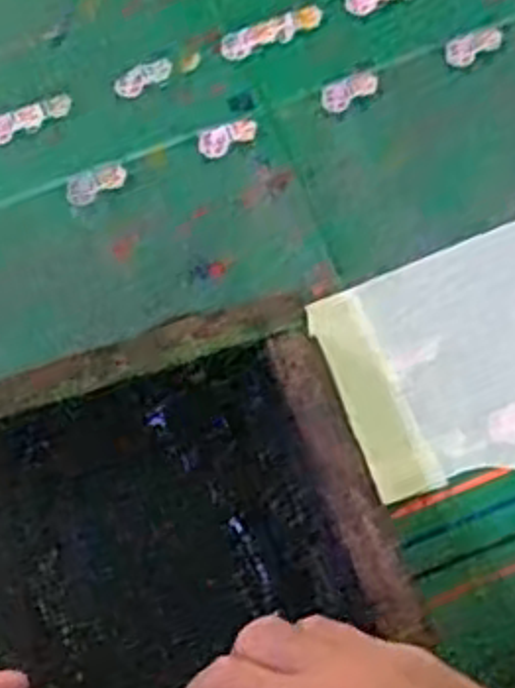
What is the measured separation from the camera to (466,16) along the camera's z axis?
658mm

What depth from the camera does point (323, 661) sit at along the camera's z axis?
41.8 cm

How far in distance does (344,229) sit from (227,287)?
0.245 feet

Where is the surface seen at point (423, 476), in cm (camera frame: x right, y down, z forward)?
(8.3, 6.8, 56.7)

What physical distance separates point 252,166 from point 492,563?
24.5 centimetres

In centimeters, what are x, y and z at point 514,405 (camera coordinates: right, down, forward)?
(13.0, 3.3, 58.7)

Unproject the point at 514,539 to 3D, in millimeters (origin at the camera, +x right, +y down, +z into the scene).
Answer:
(128, 99, 567)

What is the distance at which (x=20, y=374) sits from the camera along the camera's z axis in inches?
20.69

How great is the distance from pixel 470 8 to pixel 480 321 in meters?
0.186

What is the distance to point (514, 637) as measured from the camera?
0.559 metres

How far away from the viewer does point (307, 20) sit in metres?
0.656

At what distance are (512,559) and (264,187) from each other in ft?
0.767

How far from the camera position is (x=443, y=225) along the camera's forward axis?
0.623 meters

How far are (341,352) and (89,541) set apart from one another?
0.166m

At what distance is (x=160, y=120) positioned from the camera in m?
0.621

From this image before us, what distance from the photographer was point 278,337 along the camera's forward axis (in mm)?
541

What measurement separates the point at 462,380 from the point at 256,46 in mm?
221

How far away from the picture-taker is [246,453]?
53.5 cm
